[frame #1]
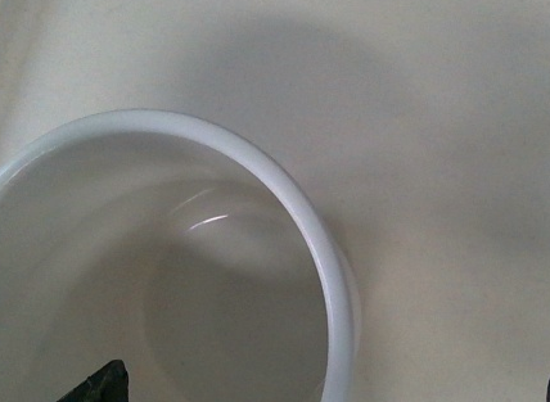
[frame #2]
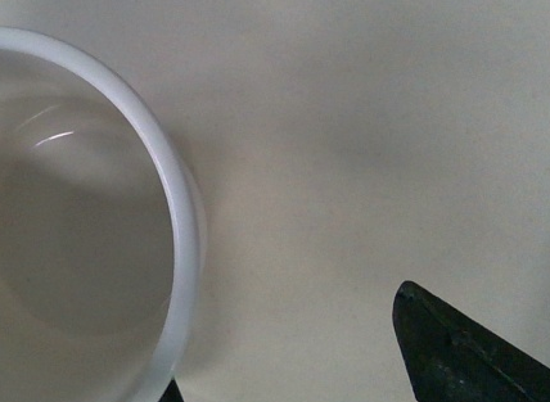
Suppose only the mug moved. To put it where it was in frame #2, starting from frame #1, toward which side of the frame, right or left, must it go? left
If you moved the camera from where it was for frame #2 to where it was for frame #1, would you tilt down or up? up
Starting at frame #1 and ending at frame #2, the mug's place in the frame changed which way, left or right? left
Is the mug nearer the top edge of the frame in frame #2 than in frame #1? yes
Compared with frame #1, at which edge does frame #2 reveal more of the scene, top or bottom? bottom
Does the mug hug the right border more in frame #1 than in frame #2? yes
